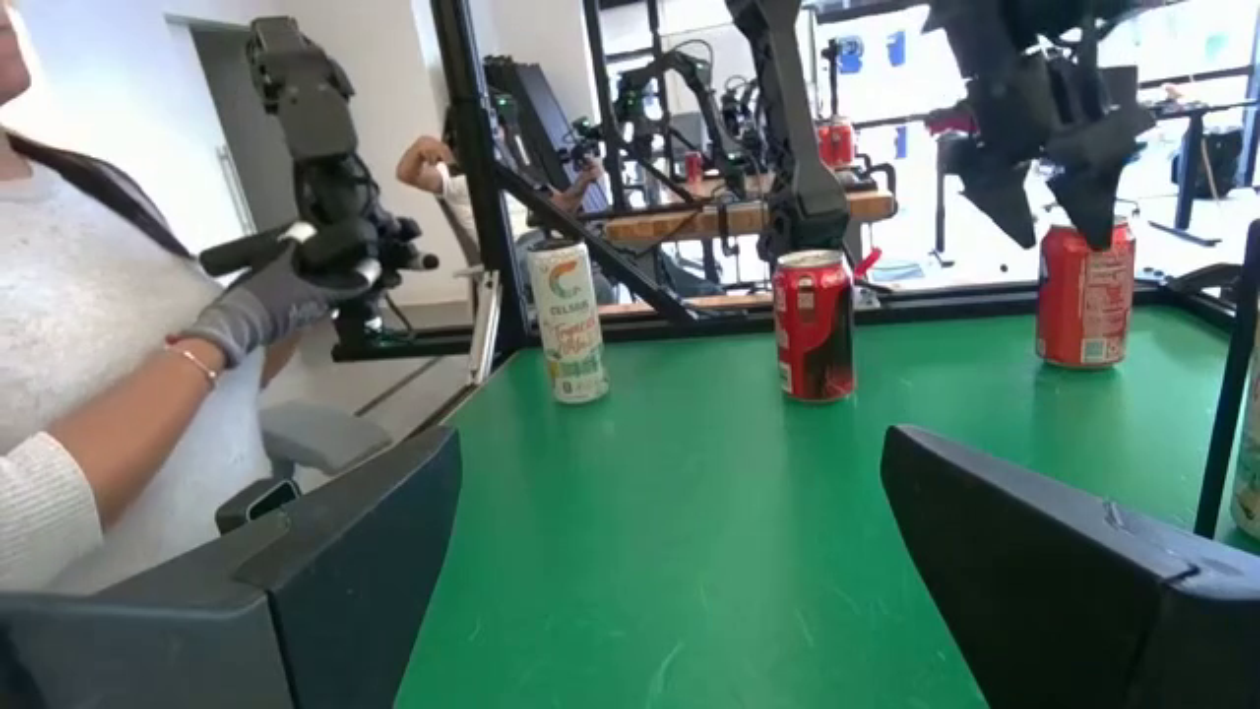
In a horizontally flipped copy of this image, which side of the silver can at pixel (562, 284) would the red can at pixel (812, 274) be on, left or right? left
Suppose the red can at pixel (812, 274) and the silver can at pixel (562, 284) switched positions. On which side of the silver can at pixel (562, 284) would the red can at pixel (812, 274) then be, right or left? left
